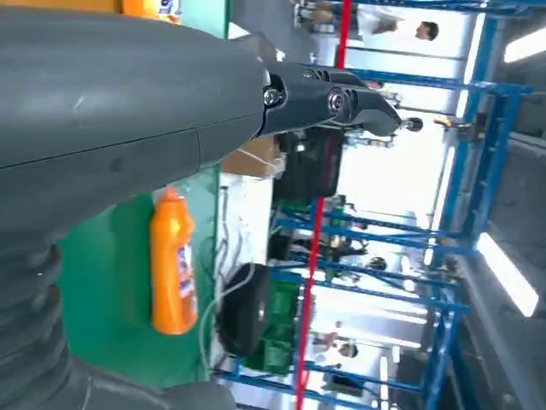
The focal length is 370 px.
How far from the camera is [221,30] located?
0.758 metres

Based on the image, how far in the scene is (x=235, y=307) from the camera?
101.7cm

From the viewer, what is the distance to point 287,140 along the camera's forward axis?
2.834 feet

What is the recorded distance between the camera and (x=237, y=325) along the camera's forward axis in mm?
1021

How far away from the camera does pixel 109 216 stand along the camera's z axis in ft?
1.816
